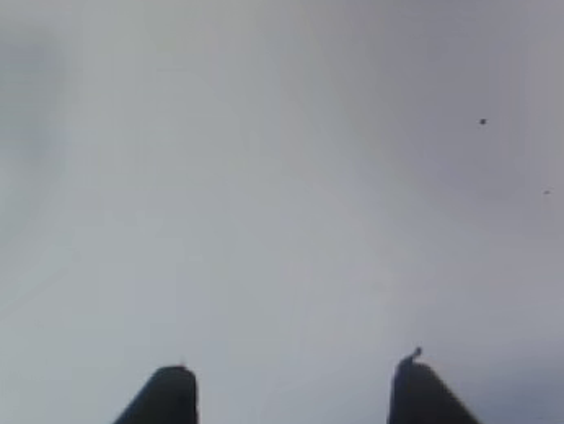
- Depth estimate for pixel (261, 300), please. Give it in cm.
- 31.5cm
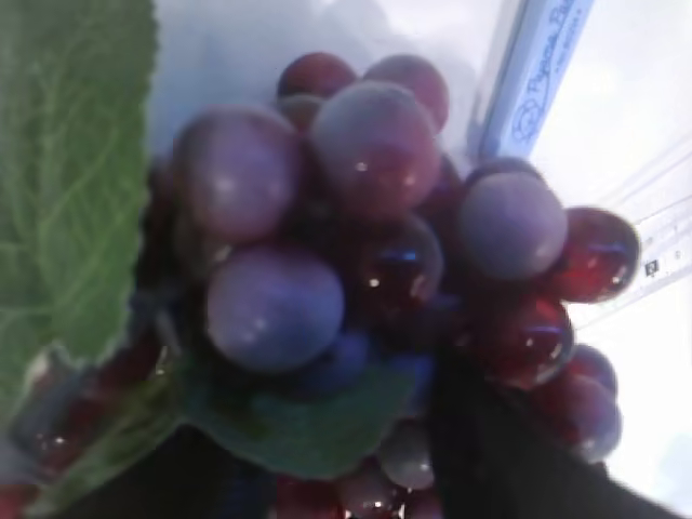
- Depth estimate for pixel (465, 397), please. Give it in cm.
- 9.3cm
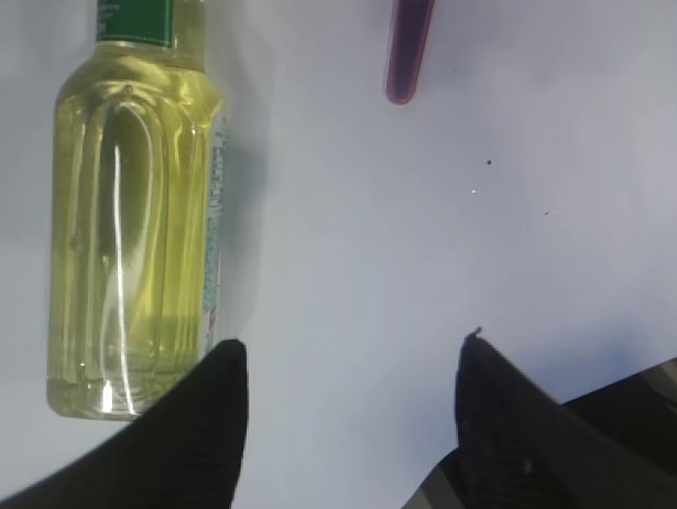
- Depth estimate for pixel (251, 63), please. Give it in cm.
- 25.4cm
